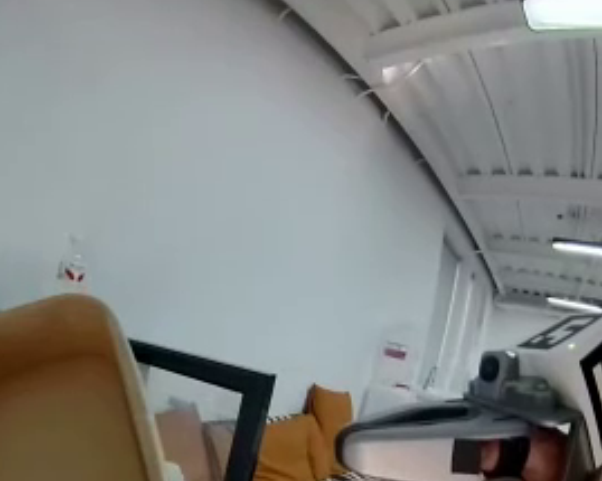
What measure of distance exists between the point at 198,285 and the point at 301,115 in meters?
1.119

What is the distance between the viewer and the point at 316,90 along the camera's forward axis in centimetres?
208.4

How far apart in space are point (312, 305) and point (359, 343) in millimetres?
668

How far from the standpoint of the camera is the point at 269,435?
140.6cm

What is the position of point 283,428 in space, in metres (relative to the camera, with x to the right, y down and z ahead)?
(-0.036, 0.893, 1.508)

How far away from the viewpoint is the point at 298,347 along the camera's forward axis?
1.827 metres

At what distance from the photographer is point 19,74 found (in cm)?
82.6

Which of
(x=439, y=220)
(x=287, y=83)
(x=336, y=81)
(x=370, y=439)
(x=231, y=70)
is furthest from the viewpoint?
(x=439, y=220)

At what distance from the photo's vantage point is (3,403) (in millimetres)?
106

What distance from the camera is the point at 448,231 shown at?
4.095m

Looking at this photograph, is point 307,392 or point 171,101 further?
point 307,392

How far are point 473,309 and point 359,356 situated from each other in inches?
141.92

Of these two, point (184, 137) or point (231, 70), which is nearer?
point (184, 137)

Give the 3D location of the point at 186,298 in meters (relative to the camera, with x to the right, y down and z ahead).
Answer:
(-0.430, 0.213, 1.258)

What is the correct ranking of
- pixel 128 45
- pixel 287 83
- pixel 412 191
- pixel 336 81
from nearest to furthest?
pixel 128 45 < pixel 287 83 < pixel 336 81 < pixel 412 191

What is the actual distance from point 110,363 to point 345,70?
257.5cm

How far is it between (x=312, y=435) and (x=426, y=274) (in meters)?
2.202

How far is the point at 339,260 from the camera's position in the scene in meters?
2.150

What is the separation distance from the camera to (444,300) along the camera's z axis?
14.292 feet

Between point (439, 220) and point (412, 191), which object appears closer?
point (412, 191)

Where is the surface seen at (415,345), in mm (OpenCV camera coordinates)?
(883, 730, 2589)

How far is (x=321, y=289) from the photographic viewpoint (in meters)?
1.999

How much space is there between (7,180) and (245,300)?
1.059 metres
